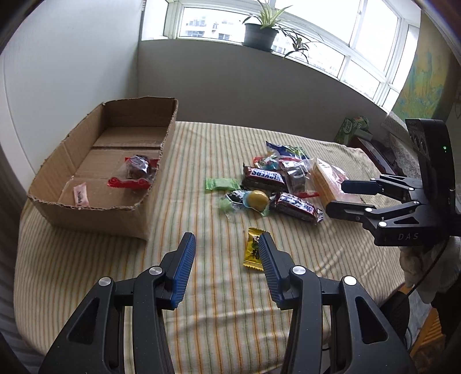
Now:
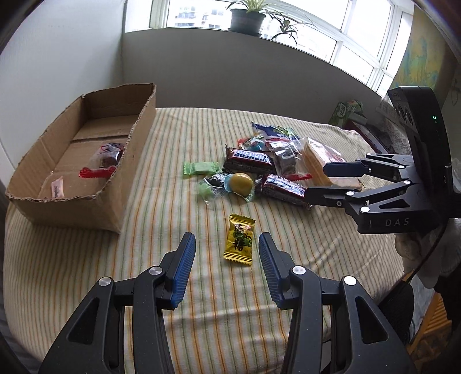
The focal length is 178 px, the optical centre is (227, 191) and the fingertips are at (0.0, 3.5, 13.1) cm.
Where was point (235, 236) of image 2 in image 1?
[253, 246]
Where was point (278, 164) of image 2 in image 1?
[290, 183]
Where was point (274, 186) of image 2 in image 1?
[286, 204]
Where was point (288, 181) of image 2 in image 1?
[298, 199]
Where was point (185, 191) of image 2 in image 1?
[207, 205]
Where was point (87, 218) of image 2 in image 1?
[117, 226]
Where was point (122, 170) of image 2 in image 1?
[156, 185]
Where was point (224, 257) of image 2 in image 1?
[243, 264]
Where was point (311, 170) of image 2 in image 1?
[318, 188]
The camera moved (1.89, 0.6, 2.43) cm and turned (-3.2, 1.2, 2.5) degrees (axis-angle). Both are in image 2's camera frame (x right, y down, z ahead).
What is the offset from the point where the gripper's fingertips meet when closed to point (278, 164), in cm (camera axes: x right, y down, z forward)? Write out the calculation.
In image 1: (290, 183)
Lens distortion: small
Without the rotation = (290, 183) rotated by (3.2, -1.2, -2.5) degrees = (285, 170)
Parallax in x = 285 − 278 = 7 px, too small to triangulate
Depth by eye ≈ 23.8 cm
Right of the camera ≈ 7.1 cm
Down from the camera ≈ -3.7 cm
From the fingertips = (right, down, depth) − fingertips = (7.1, -3.7, 23.8) − (0.0, 3.5, 13.1) = (7.1, -7.2, 10.7) cm
Would the fingertips close on that exact spot? no
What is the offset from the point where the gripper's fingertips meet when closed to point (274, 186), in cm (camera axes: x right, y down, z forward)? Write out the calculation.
In image 1: (286, 204)
Lens distortion: small
Without the rotation = (286, 204) rotated by (3.2, -1.2, -2.5) degrees = (282, 192)
Parallax in x = 282 − 274 = 8 px, too small to triangulate
Depth by eye ≈ 20.1 cm
Right of the camera ≈ 5.5 cm
Down from the camera ≈ -0.5 cm
From the fingertips = (right, down, depth) − fingertips = (5.5, -0.5, 20.1) − (0.0, 3.5, 13.1) = (5.5, -4.0, 7.0) cm
Would the fingertips close on that exact spot? no
